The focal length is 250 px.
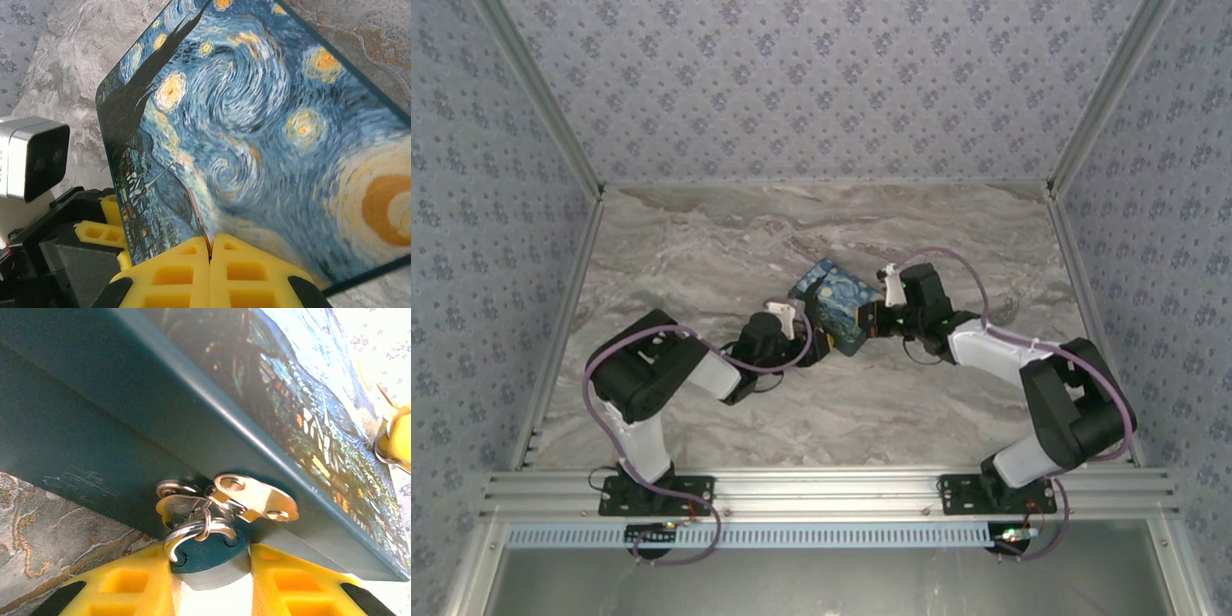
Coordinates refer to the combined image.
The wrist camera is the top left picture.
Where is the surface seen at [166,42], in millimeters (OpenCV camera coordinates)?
(-23, -66, 147)

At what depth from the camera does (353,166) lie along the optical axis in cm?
7.8

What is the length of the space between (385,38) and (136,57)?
155 mm

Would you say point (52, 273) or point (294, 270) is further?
point (52, 273)

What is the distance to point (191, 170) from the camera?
11.5 cm

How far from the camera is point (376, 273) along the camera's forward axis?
2.74 inches

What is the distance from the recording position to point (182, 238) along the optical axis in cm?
10.9

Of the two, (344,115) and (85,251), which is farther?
(85,251)

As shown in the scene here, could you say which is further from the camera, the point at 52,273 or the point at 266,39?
the point at 52,273

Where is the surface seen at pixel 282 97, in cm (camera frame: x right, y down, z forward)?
(2.9, -2.2, 9.6)

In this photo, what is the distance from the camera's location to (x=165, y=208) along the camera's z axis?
119mm

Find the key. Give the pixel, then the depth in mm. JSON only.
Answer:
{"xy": [198, 215], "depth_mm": 107}

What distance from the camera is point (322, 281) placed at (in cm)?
7.7

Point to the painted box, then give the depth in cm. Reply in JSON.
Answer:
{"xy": [269, 115], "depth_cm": 9.8}

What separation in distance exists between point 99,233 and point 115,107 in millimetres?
80

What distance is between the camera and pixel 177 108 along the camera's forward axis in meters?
0.13

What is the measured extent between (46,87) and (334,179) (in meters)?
0.51

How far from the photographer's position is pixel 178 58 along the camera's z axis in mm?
137

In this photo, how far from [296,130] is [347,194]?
1.07 inches
